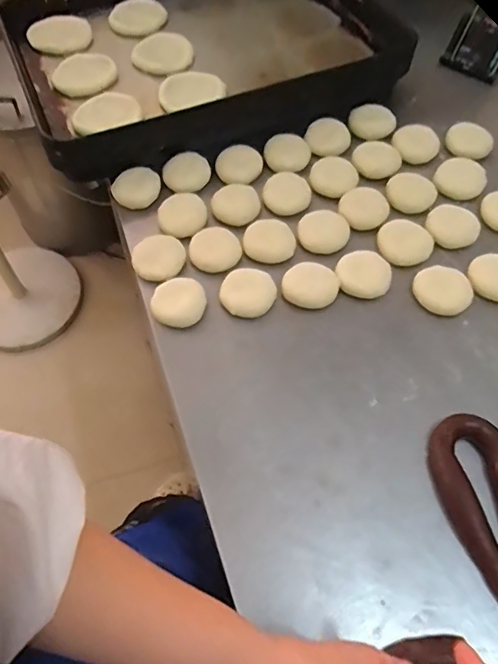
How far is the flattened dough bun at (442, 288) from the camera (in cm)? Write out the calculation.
Edges: (411, 291), (473, 292)
Physical size ~ 7.8 cm
Size in pixels = sqrt((473 - 411)**2 + (292 - 291)**2) = 62 px
Focal length ~ 530 px
Distance = focal length * physical size / size in pixels = 530 * 7.8 / 62 = 66.7 cm
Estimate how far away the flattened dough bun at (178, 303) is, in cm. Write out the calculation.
Edges: (150, 303), (206, 303)
Physical size ~ 7.1 cm
Size in pixels = 206 - 150 = 56 px
Distance = focal length * physical size / size in pixels = 530 * 7.1 / 56 = 67.2 cm
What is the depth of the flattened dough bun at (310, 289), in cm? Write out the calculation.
Edges: (280, 286), (339, 286)
Physical size ~ 7.4 cm
Size in pixels = 339 - 280 = 59 px
Distance = focal length * physical size / size in pixels = 530 * 7.4 / 59 = 66.5 cm
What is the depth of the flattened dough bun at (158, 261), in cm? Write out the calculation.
Edges: (131, 258), (186, 258)
Physical size ~ 7.3 cm
Size in pixels = 186 - 131 = 55 px
Distance = focal length * physical size / size in pixels = 530 * 7.3 / 55 = 70.3 cm
